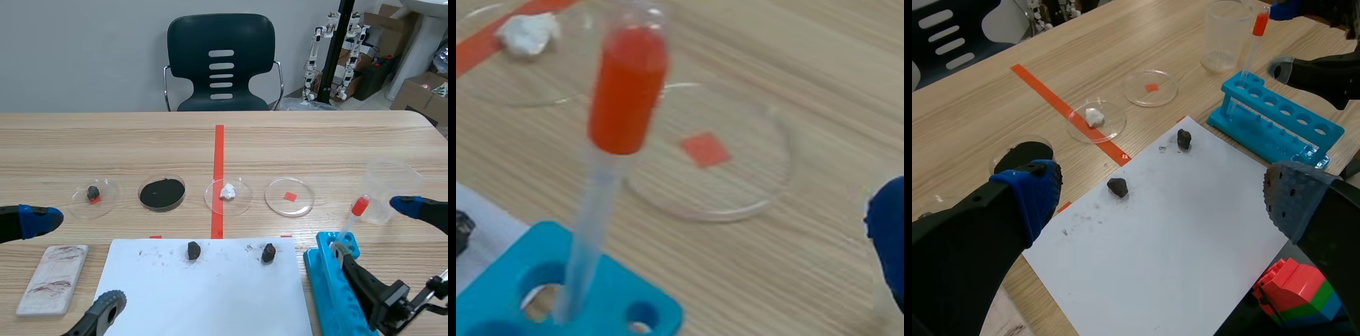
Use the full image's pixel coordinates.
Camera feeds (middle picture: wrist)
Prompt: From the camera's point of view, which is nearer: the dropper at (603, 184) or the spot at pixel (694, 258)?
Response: dropper at (603, 184)

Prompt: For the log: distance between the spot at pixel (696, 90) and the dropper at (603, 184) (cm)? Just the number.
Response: 22.1

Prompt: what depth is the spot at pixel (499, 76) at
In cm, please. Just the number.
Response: 32.9

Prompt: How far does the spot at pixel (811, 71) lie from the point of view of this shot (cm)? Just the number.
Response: 37.0

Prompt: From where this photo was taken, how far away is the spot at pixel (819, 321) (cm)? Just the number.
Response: 25.6

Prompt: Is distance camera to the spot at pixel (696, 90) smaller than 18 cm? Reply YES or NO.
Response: NO.

